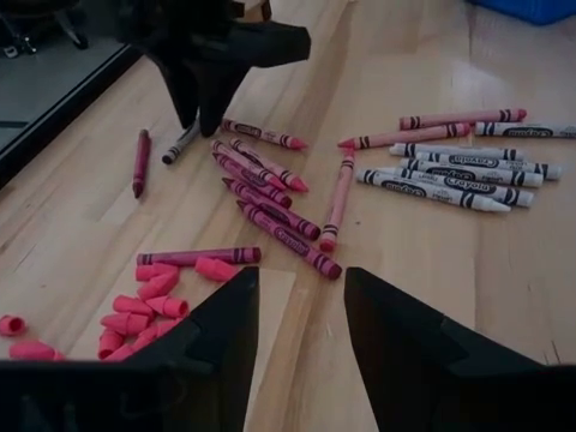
> Estimate how far from the lens the spot at pixel (189, 294) is.
[1] 0.452m
[2] 0.225m
[3] 0.641m
[4] 0.319m
2
> Checking: how far is the spot at pixel (252, 393) from my camera right now?
[1] 0.317m
[2] 0.180m
[3] 0.102m
[4] 0.058m
2
> The spot at pixel (83, 47) or the spot at pixel (258, 174), which one's closer?
[1] the spot at pixel (83, 47)
[2] the spot at pixel (258, 174)
2
> The spot at pixel (118, 51) and the spot at pixel (426, 33): distance?
[1] 0.365m
[2] 0.185m
[3] 0.723m
[4] 0.093m
1
